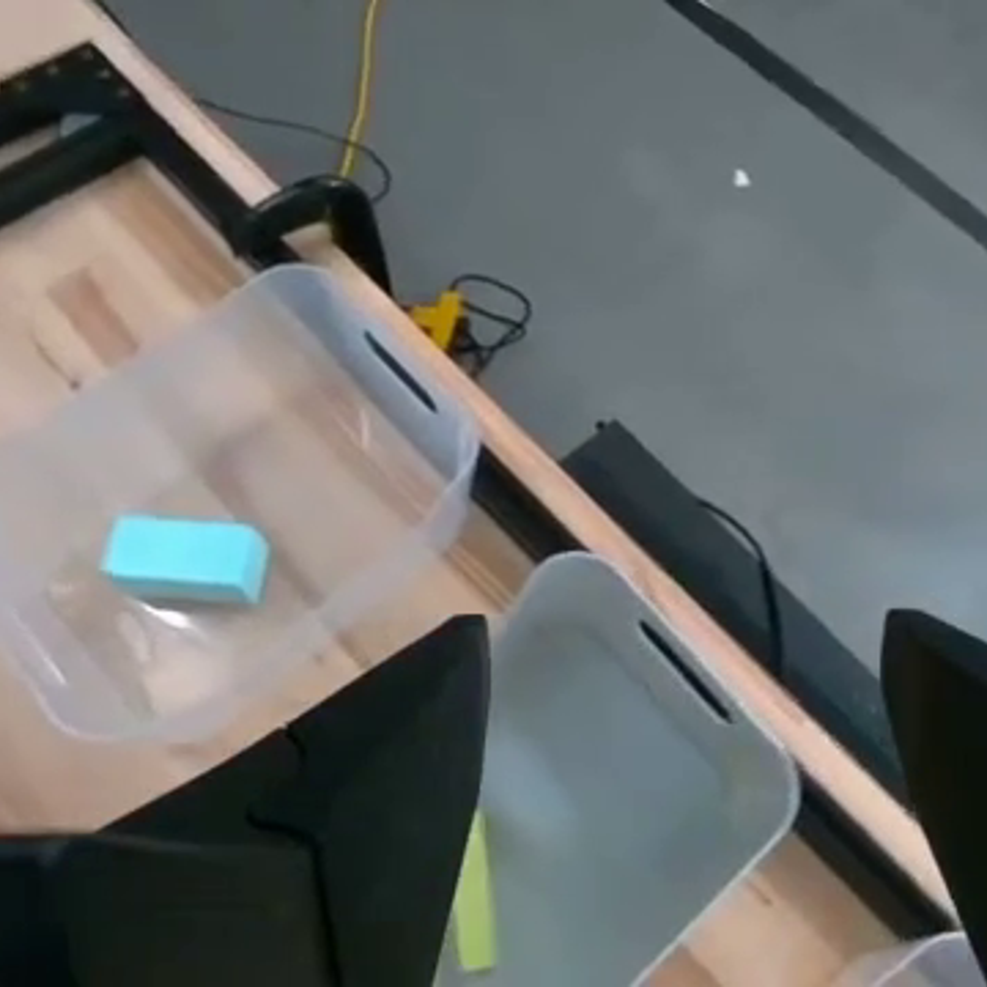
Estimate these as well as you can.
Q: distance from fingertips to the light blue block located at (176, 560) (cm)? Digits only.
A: 35.6
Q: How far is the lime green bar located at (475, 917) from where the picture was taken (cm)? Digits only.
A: 35.7
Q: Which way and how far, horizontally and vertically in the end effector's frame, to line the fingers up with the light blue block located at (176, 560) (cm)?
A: 20.7 left, 11.2 down
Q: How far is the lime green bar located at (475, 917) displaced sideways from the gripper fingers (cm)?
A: 6.6 left
